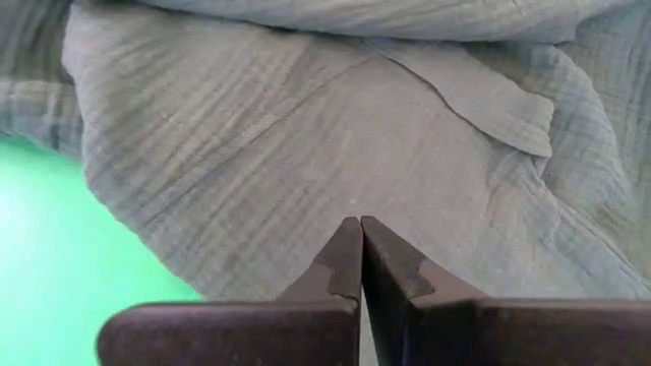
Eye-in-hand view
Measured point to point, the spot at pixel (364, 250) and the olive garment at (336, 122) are 10.1 cm apart.
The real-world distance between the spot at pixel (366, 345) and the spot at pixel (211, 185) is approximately 10.6 cm.
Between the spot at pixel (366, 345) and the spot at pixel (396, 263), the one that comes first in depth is the spot at pixel (396, 263).
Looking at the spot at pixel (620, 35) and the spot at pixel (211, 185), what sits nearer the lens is the spot at pixel (211, 185).
